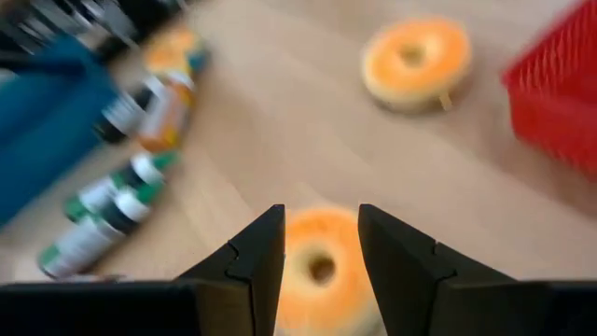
Which way should the camera pan to push the doughnut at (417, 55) out of the frame as quickly as possible: left or right? -> left
From the viewpoint of someone looking out from the camera, is the doughnut on their left or right? -> right
